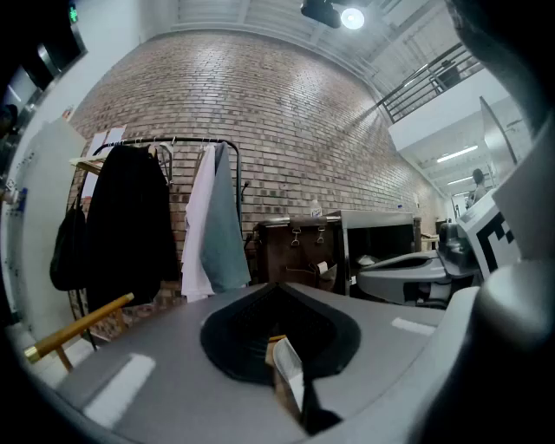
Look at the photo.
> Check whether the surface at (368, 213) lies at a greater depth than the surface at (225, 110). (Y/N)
N
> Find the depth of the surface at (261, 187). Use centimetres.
90.0
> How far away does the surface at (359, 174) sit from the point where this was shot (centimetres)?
131.1
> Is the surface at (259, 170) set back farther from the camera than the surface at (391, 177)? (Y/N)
N
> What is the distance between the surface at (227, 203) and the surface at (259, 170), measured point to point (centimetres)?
61.6
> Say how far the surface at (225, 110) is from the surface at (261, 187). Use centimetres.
77.7
